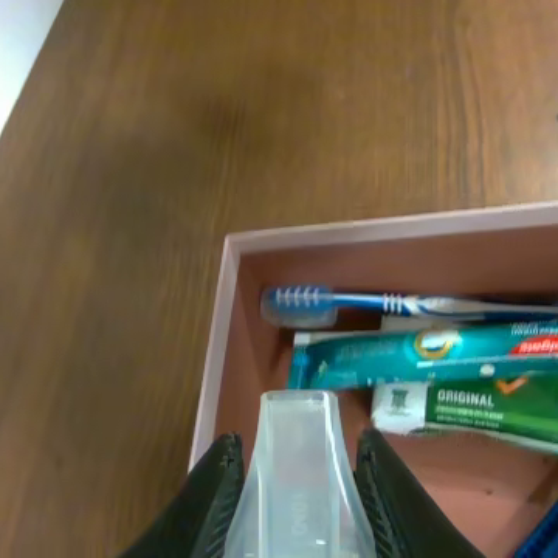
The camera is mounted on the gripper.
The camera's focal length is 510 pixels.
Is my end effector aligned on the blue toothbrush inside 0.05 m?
No

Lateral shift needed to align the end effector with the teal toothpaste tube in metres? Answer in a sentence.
The left/right gap between the gripper fingers and the teal toothpaste tube measures 0.066 m to the right.

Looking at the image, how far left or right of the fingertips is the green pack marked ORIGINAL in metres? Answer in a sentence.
The sideways correction needed to align the end effector with the green pack marked ORIGINAL is 0.074 m to the right.

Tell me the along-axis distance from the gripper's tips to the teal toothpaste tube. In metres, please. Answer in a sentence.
The approach depth from the fingertips to the teal toothpaste tube is about 0.107 m.

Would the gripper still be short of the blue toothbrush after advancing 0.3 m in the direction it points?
No

